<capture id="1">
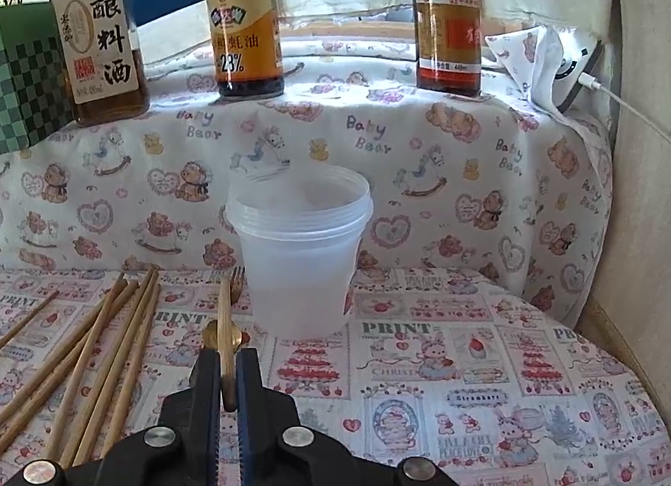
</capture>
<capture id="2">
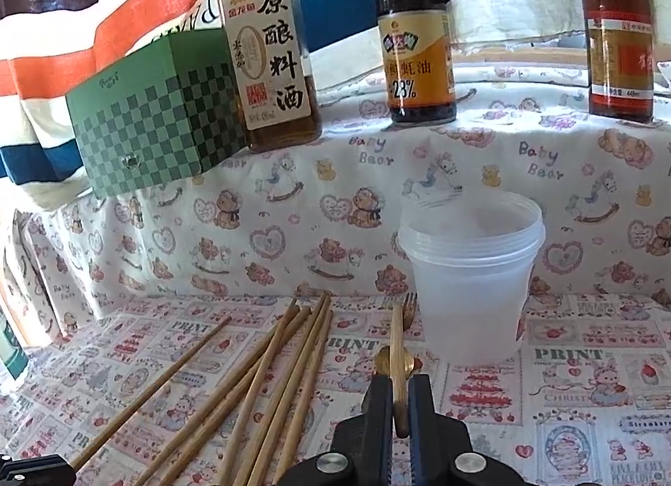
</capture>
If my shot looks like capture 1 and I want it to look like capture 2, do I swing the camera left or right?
left
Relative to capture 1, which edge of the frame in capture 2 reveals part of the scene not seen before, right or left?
left
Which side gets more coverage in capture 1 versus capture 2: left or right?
right
